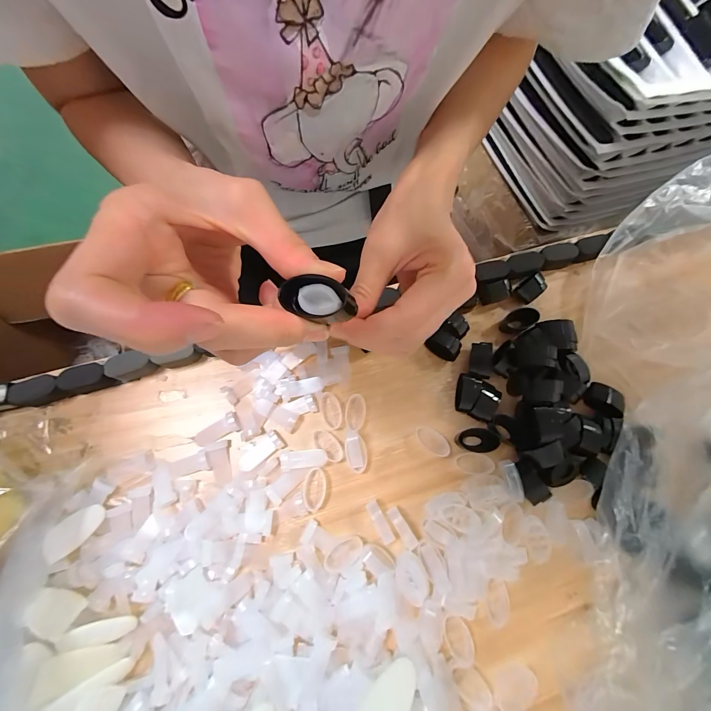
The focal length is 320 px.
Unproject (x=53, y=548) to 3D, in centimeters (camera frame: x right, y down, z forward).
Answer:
(-22.2, 14.2, 23.3)

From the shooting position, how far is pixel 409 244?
0.189 m

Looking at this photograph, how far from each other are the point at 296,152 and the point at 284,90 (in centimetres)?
4.3

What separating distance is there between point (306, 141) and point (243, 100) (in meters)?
0.045

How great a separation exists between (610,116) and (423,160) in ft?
1.193

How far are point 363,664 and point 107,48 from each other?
431mm

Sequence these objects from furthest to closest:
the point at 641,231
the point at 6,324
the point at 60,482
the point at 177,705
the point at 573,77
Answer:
the point at 6,324, the point at 573,77, the point at 641,231, the point at 60,482, the point at 177,705

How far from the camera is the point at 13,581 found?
0.214 metres

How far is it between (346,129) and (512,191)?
498 millimetres

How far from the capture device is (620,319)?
30.5 centimetres

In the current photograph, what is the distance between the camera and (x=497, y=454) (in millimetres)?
274

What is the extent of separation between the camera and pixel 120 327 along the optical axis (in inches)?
3.65

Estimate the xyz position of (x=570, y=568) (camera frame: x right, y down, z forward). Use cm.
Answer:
(17.4, 17.2, 25.6)

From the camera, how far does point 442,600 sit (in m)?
0.237

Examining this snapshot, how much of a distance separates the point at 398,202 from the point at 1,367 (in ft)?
3.220

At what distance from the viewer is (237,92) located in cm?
19.3

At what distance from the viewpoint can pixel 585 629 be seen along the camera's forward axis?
239 mm

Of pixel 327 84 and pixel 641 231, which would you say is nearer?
pixel 327 84

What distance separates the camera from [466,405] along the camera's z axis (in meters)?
0.273

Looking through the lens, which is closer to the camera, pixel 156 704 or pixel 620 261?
pixel 156 704

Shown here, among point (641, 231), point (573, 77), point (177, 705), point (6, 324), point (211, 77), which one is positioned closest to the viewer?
point (211, 77)

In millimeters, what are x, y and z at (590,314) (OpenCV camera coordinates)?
(224, -39, 302)
